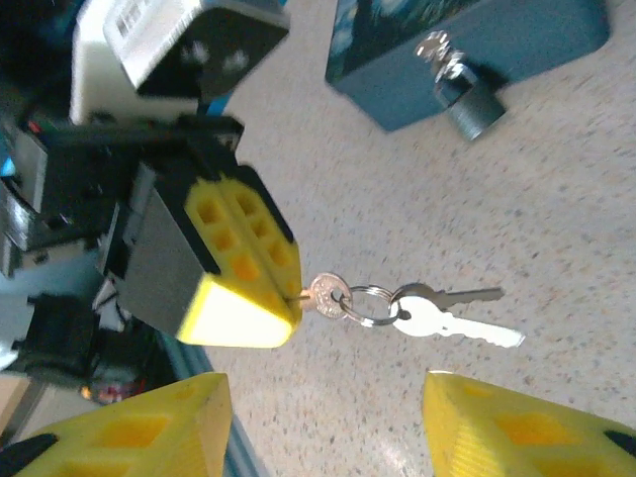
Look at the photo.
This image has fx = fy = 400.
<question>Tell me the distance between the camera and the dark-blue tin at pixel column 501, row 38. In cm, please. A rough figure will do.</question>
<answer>24</answer>
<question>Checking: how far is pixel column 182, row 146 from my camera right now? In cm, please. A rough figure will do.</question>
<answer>15</answer>
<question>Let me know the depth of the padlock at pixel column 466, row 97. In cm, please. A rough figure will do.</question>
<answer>26</answer>
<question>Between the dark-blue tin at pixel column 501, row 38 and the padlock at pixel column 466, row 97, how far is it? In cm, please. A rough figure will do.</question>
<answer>4</answer>
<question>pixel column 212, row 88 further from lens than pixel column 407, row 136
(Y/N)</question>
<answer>N</answer>
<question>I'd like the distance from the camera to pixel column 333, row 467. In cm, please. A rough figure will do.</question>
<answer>26</answer>
